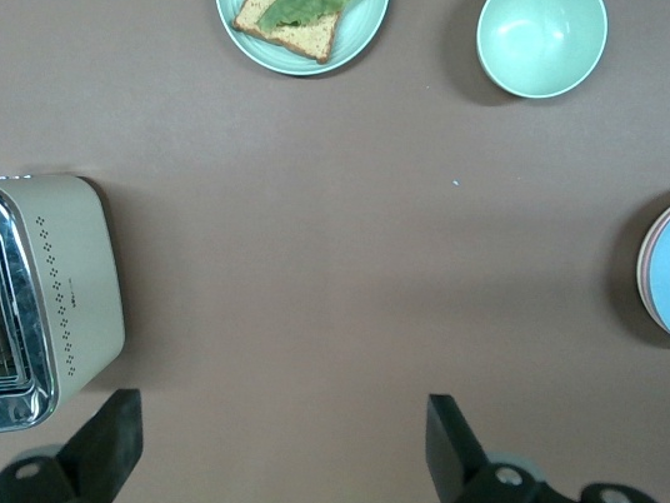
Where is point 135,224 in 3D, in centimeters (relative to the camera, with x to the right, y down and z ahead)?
(-25.5, -3.5, 60.7)

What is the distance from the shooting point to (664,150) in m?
0.578

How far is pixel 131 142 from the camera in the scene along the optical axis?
0.589 m

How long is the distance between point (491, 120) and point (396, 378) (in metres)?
0.342

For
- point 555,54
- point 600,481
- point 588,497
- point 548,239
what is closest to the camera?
point 588,497

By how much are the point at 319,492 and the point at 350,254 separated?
33.4cm

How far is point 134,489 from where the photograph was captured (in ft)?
2.219

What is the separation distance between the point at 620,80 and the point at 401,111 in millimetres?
253

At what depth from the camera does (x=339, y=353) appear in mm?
633

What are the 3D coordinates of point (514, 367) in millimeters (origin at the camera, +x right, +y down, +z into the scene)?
(228, 147, 630)

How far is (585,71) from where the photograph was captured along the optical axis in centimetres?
53.3

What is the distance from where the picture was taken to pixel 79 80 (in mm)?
576

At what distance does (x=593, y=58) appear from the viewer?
1.739ft

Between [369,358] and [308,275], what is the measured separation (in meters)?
0.134

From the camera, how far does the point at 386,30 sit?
1.838 feet

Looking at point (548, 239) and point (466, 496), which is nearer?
point (466, 496)

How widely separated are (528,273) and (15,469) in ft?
1.941

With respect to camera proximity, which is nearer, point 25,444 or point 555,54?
point 555,54

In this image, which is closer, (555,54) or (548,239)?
(555,54)

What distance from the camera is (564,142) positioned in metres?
0.579

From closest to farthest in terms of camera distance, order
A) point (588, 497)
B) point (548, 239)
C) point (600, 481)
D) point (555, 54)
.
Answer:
1. point (588, 497)
2. point (555, 54)
3. point (548, 239)
4. point (600, 481)

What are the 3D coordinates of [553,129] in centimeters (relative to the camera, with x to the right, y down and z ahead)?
(25.7, -14.4, 57.6)
